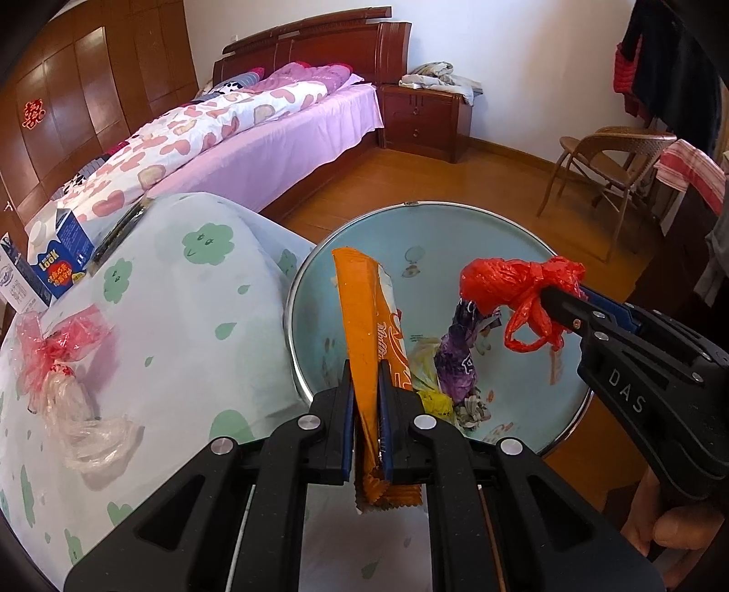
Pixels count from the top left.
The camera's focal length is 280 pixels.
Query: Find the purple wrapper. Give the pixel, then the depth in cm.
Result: (x=458, y=360), 29.0 centimeters
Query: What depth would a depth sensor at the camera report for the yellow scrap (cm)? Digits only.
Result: 27.8
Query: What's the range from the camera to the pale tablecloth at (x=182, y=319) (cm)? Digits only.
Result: 15.4
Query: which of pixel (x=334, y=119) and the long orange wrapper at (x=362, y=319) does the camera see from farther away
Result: pixel (x=334, y=119)
